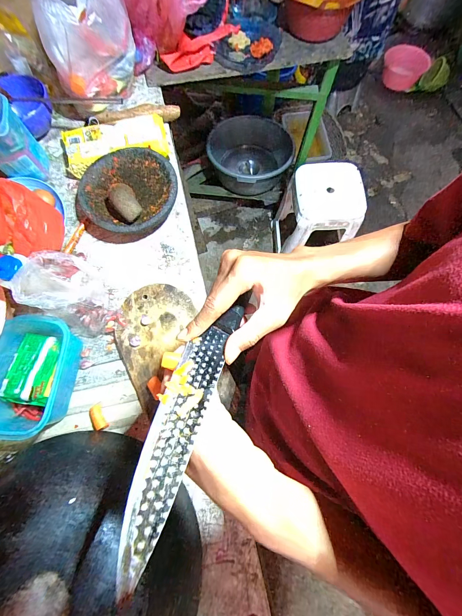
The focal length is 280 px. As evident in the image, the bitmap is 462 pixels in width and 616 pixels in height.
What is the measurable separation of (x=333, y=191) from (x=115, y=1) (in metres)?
0.895

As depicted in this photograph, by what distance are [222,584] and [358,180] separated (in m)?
1.329

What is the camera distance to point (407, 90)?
2.029 metres

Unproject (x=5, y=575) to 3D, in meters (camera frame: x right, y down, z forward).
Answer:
(-0.255, 0.302, 0.316)

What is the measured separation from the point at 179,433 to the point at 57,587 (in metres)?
0.310

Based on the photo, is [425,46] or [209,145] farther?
[425,46]

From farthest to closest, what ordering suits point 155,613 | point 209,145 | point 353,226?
point 209,145
point 353,226
point 155,613

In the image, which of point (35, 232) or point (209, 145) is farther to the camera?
point (209, 145)

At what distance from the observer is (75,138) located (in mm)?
648

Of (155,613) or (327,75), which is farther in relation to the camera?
(327,75)

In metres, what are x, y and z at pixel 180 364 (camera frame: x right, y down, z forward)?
(-0.043, 0.048, 0.237)

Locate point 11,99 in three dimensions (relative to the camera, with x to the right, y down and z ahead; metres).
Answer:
(-0.514, -0.489, 0.654)

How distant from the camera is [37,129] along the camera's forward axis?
662mm

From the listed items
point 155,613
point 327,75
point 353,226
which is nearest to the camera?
point 155,613

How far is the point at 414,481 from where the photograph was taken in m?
0.164

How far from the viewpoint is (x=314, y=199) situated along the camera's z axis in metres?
1.146

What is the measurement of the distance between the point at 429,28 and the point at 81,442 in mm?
2944

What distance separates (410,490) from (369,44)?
2244 millimetres

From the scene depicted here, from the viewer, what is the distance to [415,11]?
5.603 feet

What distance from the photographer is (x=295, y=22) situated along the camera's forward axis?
30.91 inches

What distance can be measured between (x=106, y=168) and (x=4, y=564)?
682mm

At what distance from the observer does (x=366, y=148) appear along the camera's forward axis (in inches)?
73.41

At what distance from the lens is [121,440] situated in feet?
1.585
